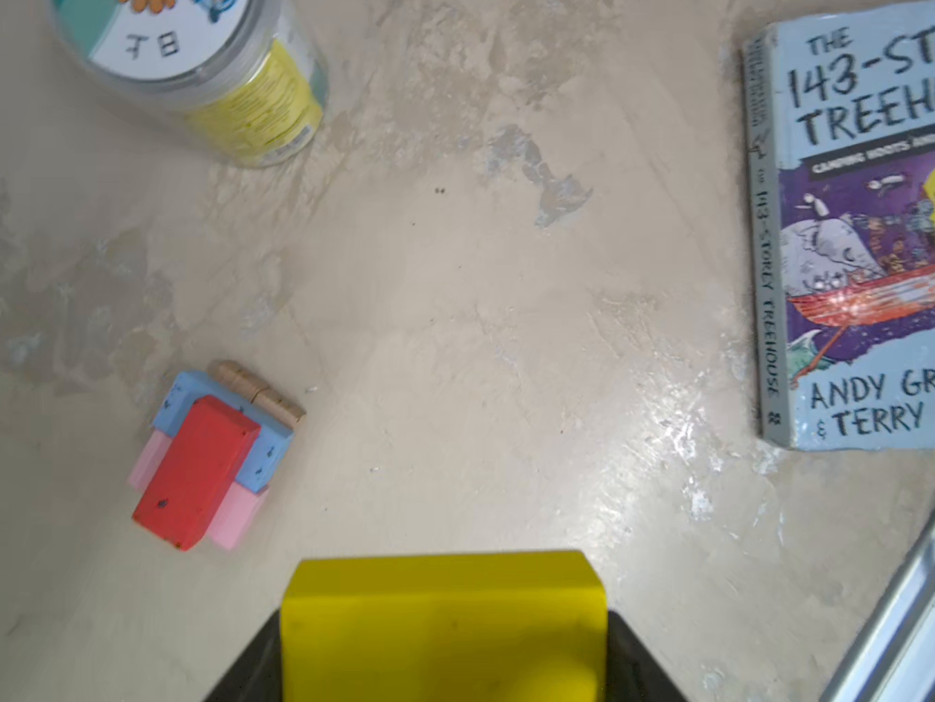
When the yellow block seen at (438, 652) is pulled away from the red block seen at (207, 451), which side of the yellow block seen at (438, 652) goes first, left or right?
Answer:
Right
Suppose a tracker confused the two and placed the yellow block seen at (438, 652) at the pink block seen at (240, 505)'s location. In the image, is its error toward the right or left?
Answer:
Left
